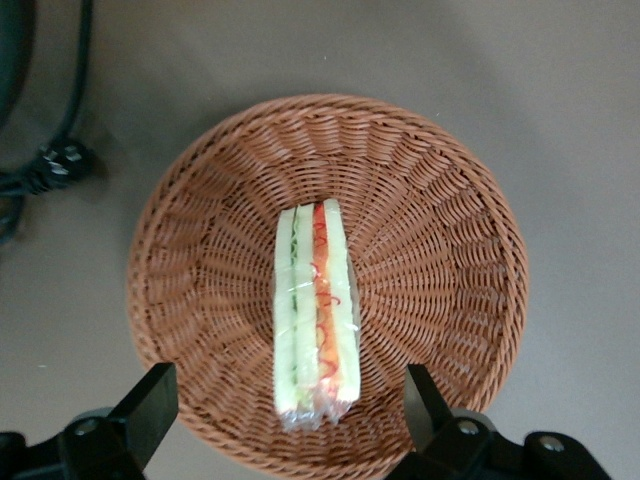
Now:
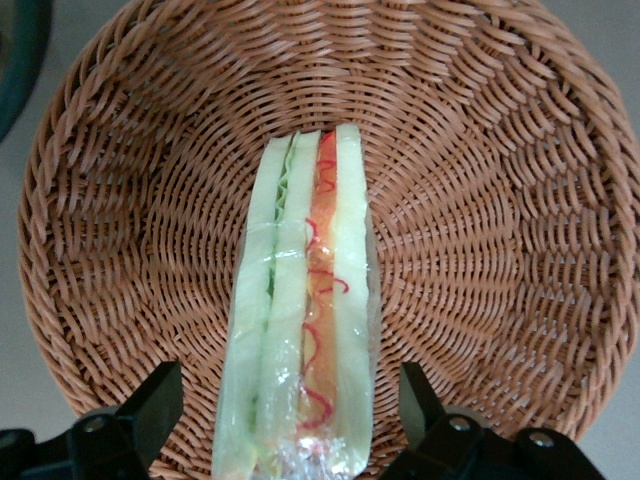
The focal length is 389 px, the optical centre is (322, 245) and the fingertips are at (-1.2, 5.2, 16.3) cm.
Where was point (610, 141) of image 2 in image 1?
[488, 199]
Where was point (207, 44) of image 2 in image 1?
[238, 158]
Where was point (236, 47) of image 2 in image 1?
[255, 156]
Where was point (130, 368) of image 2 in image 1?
[197, 373]
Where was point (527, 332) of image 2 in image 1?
[465, 322]
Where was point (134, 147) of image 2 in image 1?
[192, 223]
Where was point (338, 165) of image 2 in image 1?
[327, 227]
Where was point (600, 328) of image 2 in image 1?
[503, 313]
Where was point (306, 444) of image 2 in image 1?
[325, 387]
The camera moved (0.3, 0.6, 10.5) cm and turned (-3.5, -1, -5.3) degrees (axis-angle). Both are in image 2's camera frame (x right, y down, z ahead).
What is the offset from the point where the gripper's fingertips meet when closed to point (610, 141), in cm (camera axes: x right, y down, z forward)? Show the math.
In image 1: (488, 199)
Lens distortion: small
Corrected for the turn = (488, 199) rotated by (3.5, 1, 5.3) degrees = (502, 190)
Disparity in x = 502 - 610 = -108 px
Pixels from centre = 502 - 322 = 180 px
Depth = (focal length * move right - pixels from centre * move ahead) / disparity = (389 * 0.3 - 180 * 10.5) / (-108) = (116.7 - 1890) / (-108) = -1773.3 / (-108) = 16.4 cm
Right of the camera = (x - centre x) * depth / focal length = (610 - 322) * 16.4 / 389 = 12.1 cm
Down from the camera = (y - centre y) * depth / focal length = (141 - 245) * 16.4 / 389 = -4.4 cm
From the fingertips = (right, down, depth) - fingertips = (12.1, -4.4, 16.4) - (-1.2, 5.2, 16.3) = (13.3, -9.6, 0.1) cm
Between the fingers? no
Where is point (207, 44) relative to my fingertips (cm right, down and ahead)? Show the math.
In image 1: (238, 158)
Lens distortion: small
Corrected for the turn = (238, 158) rotated by (3.5, 1, 5.3) degrees = (253, 126)
Disparity in y = 126 - 44 = 82 px
Pixels from centre = 126 - 245 = -119 px
Depth = (focal length * move down - pixels from centre * move ahead) / disparity = (389 * 0.6 - (-119) * 10.5) / 82 = (233.4 - (-1249.5)) / 82 = 1482.9 / 82 = 18.1 cm
Right of the camera = (x - centre x) * depth / focal length = (207 - 322) * 18.1 / 389 = -5.4 cm
Down from the camera = (y - centre y) * depth / focal length = (44 - 245) * 18.1 / 389 = -9.4 cm
From the fingertips = (right, down, depth) - fingertips = (-5.4, -9.4, 18.1) - (-1.2, 5.2, 16.3) = (-4.2, -14.6, 1.8) cm
Between the fingers? no
